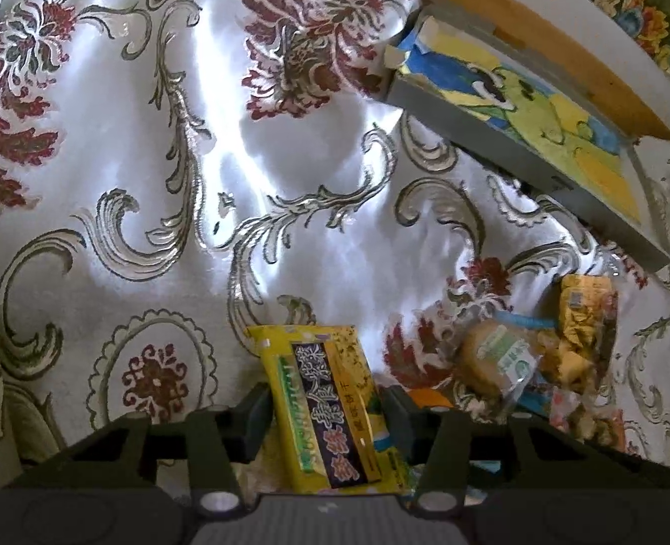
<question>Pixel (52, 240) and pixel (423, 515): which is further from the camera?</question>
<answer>Pixel (52, 240).</answer>
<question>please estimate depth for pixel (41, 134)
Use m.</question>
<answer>0.15 metres.</answer>
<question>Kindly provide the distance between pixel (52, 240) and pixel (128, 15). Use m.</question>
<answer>0.18 metres.</answer>
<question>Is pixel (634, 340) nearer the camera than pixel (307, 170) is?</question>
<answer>No.</answer>
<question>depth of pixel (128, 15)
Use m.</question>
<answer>0.19 metres.</answer>
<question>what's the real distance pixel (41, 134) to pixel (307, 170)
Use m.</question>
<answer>0.17 metres.</answer>
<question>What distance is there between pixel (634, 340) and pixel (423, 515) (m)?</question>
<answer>0.40 metres.</answer>
